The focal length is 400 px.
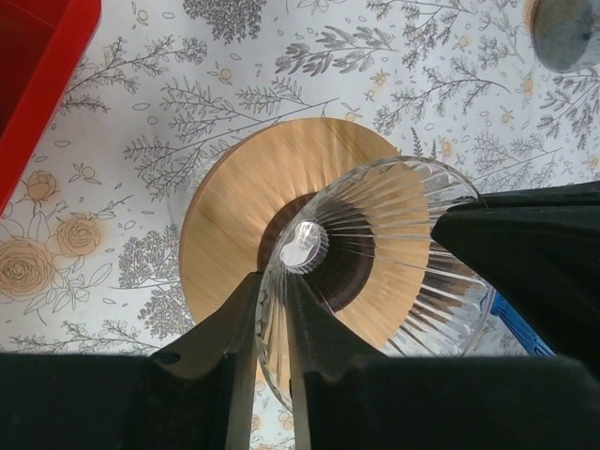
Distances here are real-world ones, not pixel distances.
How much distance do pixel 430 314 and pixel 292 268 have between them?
7.0cm

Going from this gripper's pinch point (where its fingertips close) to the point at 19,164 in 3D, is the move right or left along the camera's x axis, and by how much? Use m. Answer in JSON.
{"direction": "left", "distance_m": 0.120}

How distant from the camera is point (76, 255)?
10.45 inches

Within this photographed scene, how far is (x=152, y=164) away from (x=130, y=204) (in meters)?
0.032

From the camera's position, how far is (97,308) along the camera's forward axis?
277 mm

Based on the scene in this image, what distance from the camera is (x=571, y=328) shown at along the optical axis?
0.131 metres

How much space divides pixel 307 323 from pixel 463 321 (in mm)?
121

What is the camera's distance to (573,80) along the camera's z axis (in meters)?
0.436

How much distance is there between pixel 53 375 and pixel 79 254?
269 millimetres

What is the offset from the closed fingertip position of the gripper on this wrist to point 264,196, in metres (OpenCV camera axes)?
(-0.005, -0.032, 0.014)

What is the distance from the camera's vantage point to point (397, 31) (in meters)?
0.338

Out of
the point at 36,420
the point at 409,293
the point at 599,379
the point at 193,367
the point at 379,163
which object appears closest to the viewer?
the point at 36,420

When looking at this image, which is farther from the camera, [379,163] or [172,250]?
[172,250]

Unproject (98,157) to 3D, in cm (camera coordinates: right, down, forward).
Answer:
(-13.4, -4.5, 26.1)

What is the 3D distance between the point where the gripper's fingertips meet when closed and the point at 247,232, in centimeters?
2.4

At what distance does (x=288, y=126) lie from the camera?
0.164 metres

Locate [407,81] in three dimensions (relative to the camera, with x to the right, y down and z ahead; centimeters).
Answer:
(9.2, -12.3, 35.1)

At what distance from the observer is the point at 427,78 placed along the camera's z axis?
0.359 metres

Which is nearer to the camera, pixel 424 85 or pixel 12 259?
pixel 12 259

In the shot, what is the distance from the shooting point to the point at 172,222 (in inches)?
11.35

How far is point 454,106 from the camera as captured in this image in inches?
14.83

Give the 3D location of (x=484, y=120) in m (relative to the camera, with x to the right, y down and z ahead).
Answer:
(0.176, -0.100, 0.394)

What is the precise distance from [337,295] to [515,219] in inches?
3.50

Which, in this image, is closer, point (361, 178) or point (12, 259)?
point (361, 178)

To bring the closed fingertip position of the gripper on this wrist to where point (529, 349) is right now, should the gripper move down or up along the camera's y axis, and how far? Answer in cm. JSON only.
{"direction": "down", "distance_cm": 9.4}

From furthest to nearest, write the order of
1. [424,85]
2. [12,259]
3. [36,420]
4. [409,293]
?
[424,85] → [12,259] → [409,293] → [36,420]
